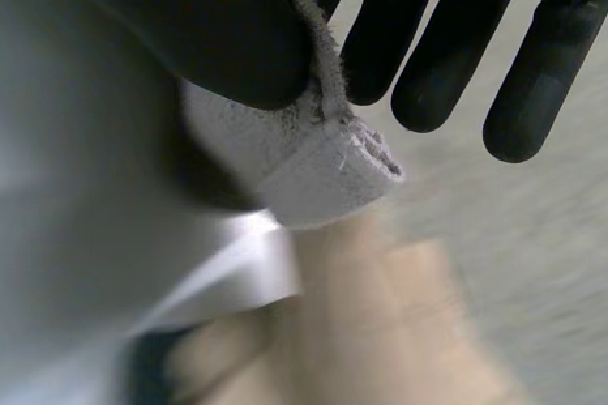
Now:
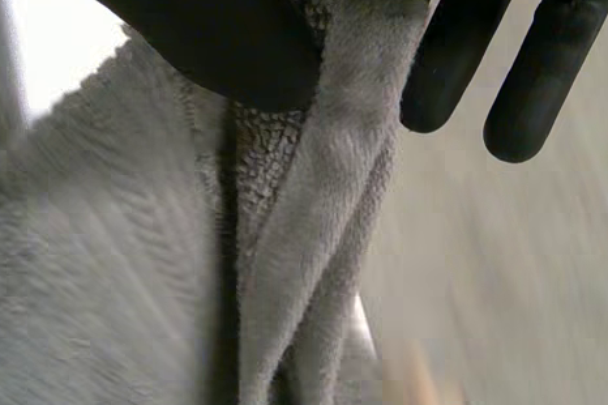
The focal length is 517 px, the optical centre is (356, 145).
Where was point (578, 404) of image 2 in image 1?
[516, 224]
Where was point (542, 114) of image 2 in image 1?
on the gripper
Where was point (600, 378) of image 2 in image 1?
[533, 194]
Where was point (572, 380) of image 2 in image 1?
[507, 203]
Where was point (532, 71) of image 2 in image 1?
on the gripper
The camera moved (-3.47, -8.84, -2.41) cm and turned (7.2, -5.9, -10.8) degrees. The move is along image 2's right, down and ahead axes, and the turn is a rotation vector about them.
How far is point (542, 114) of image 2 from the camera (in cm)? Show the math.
Match in image 1: it moves with the camera, so can't triangulate
Estimated depth ≈ 12.2 cm
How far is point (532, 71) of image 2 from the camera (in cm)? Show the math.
Match in image 1: it moves with the camera, so can't triangulate
Estimated depth ≈ 12.2 cm
